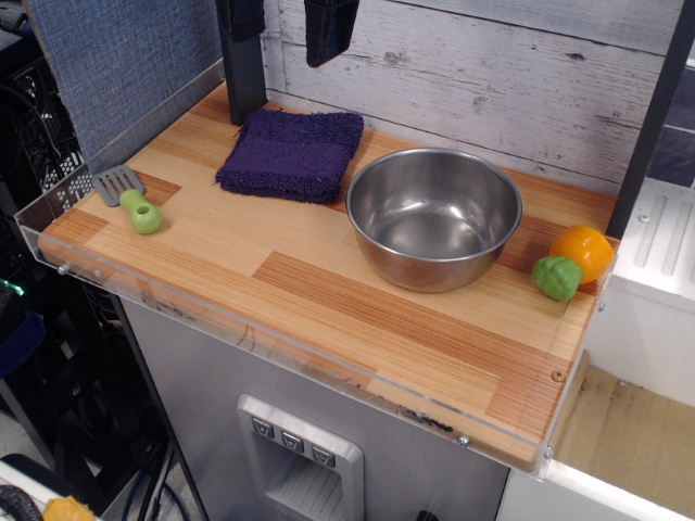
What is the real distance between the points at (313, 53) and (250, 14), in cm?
5.7
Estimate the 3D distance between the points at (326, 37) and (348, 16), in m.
0.022
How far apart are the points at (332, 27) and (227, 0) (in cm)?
5.9
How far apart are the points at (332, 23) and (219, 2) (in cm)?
6.4
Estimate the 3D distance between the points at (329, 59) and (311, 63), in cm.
1.1
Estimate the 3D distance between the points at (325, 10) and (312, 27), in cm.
1.3
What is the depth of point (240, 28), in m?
0.359
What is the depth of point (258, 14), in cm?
36.7
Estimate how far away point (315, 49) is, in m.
0.327
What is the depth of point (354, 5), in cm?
32.7
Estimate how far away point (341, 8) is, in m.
0.331
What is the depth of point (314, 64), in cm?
33.3
